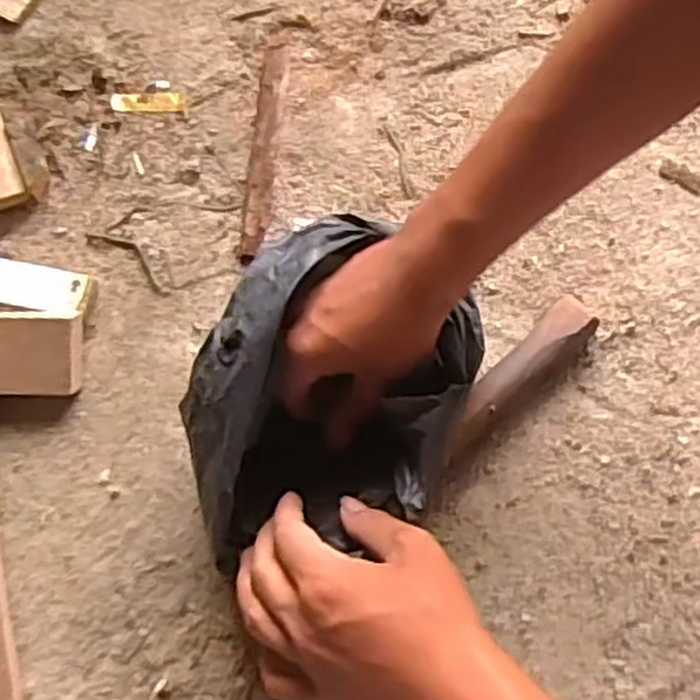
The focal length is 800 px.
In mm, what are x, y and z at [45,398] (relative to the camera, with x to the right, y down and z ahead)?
(-193, 23, 571)

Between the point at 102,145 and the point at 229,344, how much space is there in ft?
0.832

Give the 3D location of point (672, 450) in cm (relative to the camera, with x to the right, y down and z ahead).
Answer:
(20.5, 6.1, 50.3)

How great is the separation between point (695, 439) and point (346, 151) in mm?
311

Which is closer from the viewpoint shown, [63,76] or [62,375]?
[62,375]

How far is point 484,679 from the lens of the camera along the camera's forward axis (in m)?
0.373

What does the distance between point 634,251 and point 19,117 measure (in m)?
0.465

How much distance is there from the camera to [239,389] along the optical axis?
447 mm

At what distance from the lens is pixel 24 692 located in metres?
0.535

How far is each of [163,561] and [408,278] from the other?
0.245 metres

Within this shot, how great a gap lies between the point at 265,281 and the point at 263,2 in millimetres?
293

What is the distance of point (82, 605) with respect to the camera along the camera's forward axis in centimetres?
54.6

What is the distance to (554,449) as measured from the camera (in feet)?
1.677

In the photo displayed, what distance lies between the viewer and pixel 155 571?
54.4 centimetres

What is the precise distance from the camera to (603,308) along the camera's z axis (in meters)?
0.524

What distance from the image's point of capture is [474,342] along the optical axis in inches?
18.84

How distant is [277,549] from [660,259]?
30.4cm

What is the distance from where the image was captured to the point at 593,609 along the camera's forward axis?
0.495 m

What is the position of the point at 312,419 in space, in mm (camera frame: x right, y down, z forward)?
(-19, 36, 500)

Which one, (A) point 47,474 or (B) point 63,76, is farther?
(B) point 63,76
